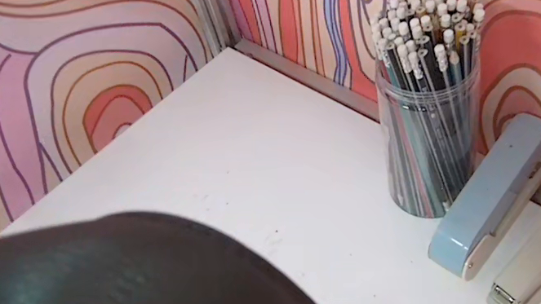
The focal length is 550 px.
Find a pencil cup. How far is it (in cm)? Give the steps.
Pixel: (429, 120)
Opposite edges: (388, 146), (473, 142)
Size in pixels = sqrt((473 - 388)^2 + (146 - 142)^2) = 85 px
Real size: about 7.4 cm
Depth = focal length * real size / size in pixels = 550 * 7.4 / 85 = 47.9 cm
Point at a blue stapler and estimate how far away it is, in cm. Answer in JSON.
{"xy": [483, 212], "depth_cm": 46.9}
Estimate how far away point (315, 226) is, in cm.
55.1
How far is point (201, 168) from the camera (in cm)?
62.8
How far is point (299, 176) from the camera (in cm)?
59.5
